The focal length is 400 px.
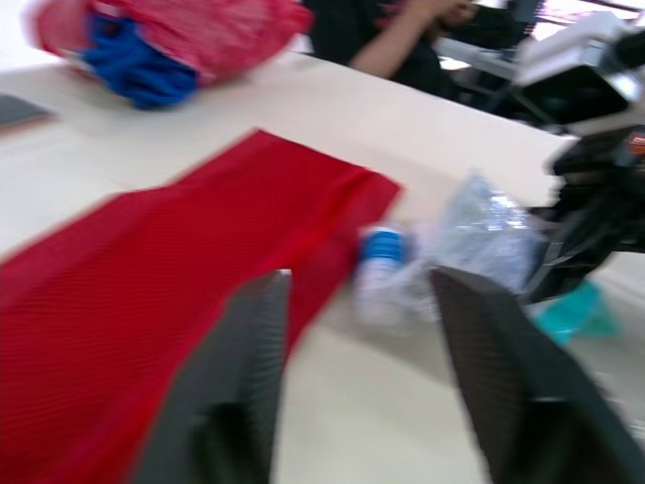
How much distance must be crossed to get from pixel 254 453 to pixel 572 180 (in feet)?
0.654

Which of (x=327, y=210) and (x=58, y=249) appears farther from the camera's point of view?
(x=327, y=210)

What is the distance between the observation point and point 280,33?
566 millimetres

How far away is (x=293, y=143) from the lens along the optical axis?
1.372ft

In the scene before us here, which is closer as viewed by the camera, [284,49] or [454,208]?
[454,208]

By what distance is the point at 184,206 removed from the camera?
0.979 ft

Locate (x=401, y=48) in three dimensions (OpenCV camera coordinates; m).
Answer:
(0.162, -0.414, 0.831)

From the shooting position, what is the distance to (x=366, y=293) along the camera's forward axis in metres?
0.244

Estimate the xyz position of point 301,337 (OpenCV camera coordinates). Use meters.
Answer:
(-0.014, 0.054, 0.232)

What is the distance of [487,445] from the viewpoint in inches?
2.75

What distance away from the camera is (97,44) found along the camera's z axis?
38.2 cm

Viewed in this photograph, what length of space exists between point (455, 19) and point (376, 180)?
671 mm

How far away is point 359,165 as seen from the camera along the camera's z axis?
1.305 feet

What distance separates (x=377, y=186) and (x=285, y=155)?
97 mm

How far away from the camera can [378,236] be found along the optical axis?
0.284 m

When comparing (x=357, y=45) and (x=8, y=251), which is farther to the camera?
(x=357, y=45)

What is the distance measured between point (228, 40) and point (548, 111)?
16.74 inches

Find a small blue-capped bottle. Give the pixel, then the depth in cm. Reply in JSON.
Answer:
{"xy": [381, 265], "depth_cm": 26.1}
